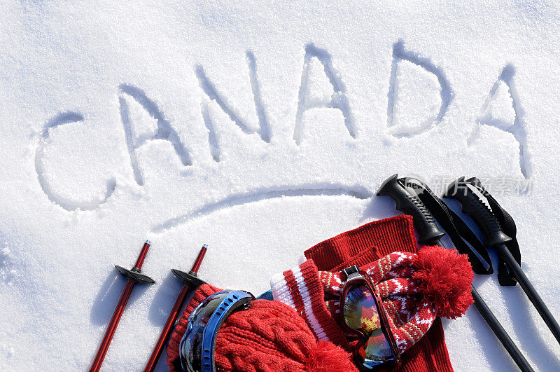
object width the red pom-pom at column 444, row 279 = 109 mm
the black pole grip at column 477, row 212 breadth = 33 mm
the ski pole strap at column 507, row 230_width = 21 mm
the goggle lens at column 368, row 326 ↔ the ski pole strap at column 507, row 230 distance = 283 mm
